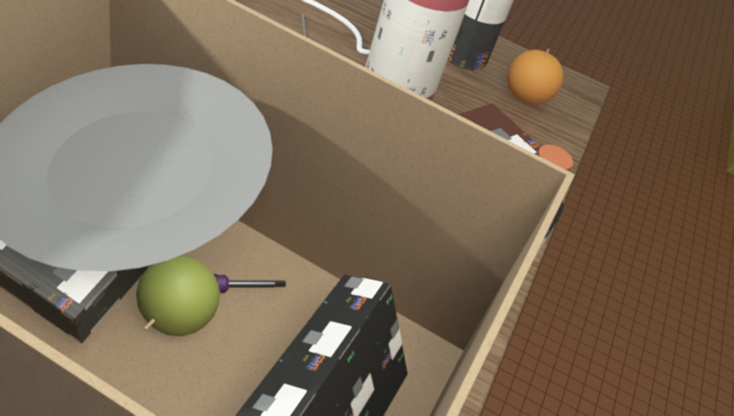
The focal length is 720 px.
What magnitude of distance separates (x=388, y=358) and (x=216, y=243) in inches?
8.05

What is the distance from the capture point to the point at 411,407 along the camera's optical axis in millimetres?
585

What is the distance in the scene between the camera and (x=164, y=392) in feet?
1.79

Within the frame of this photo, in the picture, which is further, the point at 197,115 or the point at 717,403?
the point at 717,403

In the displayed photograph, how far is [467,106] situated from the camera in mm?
907

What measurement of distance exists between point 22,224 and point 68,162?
0.07 m

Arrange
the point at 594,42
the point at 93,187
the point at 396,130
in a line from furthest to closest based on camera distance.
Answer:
the point at 594,42, the point at 396,130, the point at 93,187

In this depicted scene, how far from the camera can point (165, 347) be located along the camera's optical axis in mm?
572

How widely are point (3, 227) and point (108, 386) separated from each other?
19.7 centimetres

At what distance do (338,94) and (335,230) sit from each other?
0.446ft

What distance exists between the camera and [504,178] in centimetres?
51.3

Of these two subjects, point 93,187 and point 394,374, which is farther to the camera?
point 394,374

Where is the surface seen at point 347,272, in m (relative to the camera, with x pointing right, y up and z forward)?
(-0.018, -0.058, 0.651)

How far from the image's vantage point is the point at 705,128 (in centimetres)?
219.7

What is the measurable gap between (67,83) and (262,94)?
0.480 feet

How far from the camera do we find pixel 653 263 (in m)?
1.71

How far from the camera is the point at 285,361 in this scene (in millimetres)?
485

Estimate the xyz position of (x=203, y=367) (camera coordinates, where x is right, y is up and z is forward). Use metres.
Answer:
(-0.128, -0.126, 0.567)

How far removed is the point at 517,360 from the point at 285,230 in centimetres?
88.8

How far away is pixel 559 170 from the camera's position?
0.49 metres

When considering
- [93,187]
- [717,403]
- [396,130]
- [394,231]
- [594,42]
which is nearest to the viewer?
[93,187]

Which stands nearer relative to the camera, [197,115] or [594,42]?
[197,115]

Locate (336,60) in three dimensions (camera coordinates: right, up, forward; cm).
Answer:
(-2.2, 10.7, 52.3)
